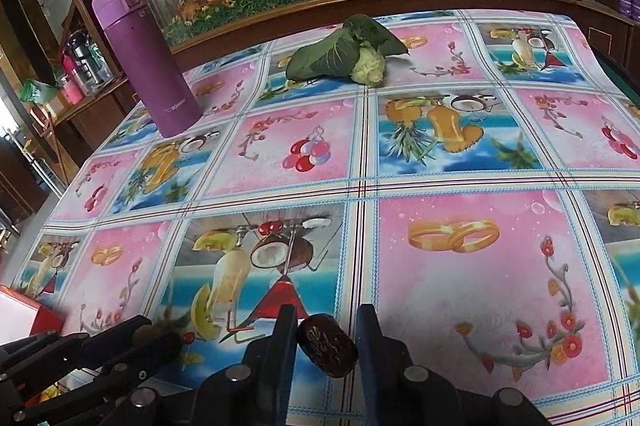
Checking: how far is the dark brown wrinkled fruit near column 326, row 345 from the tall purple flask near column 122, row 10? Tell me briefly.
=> Roughly 38.0 cm in a straight line.
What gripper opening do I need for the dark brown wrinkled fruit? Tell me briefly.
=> Close to 1.8 cm.
